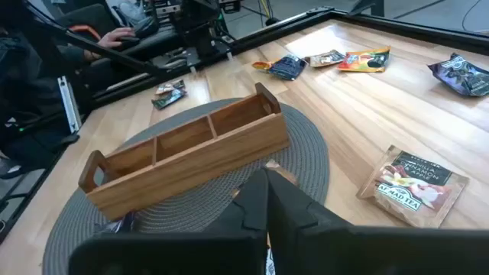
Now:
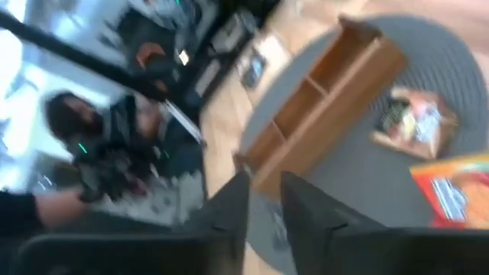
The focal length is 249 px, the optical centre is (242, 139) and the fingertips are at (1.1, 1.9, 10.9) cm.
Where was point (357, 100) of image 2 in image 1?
[238, 154]
